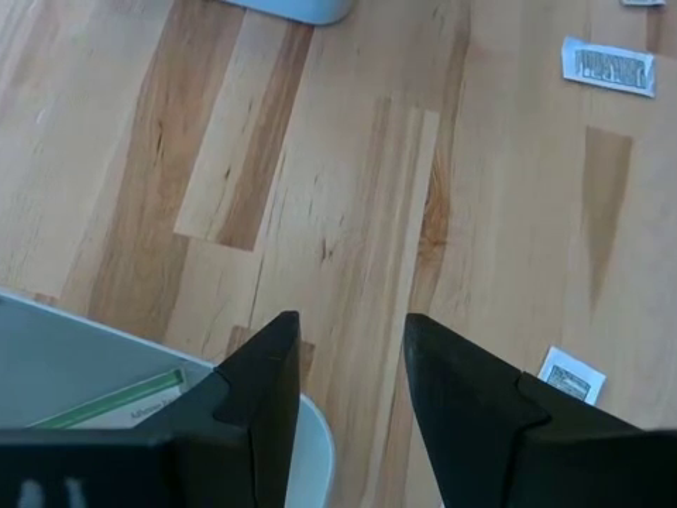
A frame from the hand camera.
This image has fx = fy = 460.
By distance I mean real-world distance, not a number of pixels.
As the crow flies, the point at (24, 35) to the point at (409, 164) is 23.7 cm.
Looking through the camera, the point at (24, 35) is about 25.6 cm away.
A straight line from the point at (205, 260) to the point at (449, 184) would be 14.5 cm long.
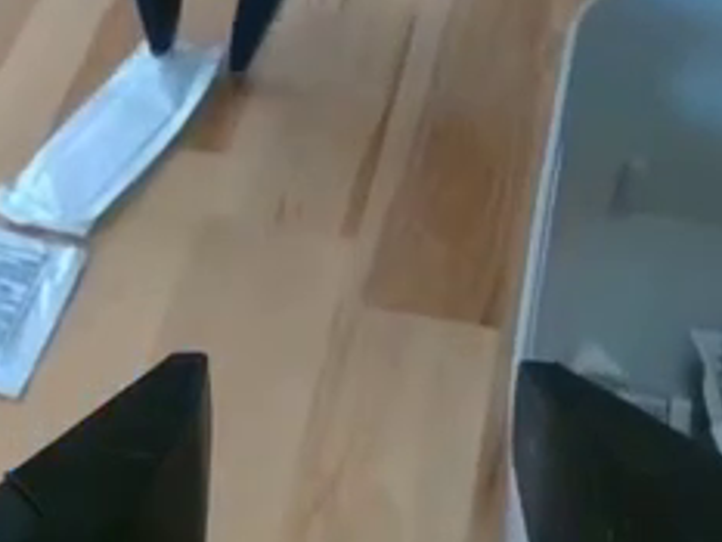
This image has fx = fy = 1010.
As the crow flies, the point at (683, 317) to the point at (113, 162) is 17.1 cm.
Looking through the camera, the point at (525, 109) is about 32.2 cm away.
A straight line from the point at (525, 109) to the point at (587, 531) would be 24.5 cm long.
